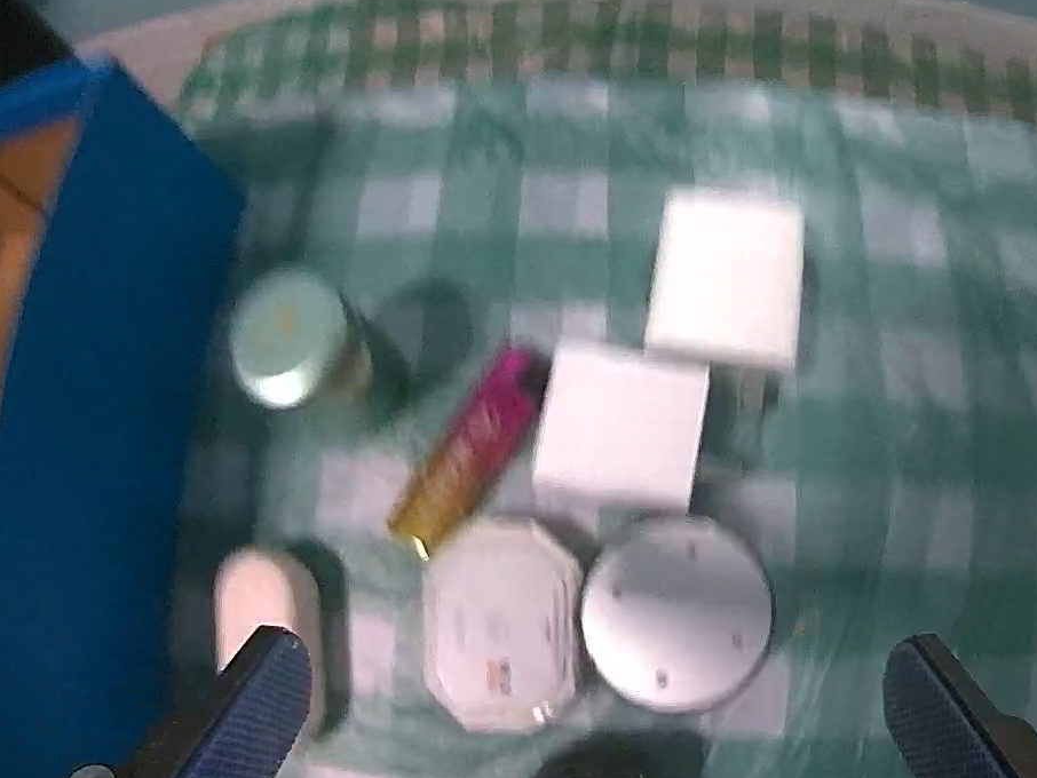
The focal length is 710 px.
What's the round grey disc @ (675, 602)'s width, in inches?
2.2 in

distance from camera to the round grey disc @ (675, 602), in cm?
20.2 cm

